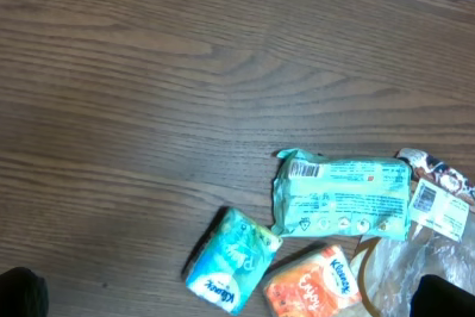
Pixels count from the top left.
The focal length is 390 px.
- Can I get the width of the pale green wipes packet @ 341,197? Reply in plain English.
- The pale green wipes packet @ 341,197 measures 2.5 inches across.
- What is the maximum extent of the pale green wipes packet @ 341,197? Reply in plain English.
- The longest measurement of the pale green wipes packet @ 341,197 is around 4.6 inches.
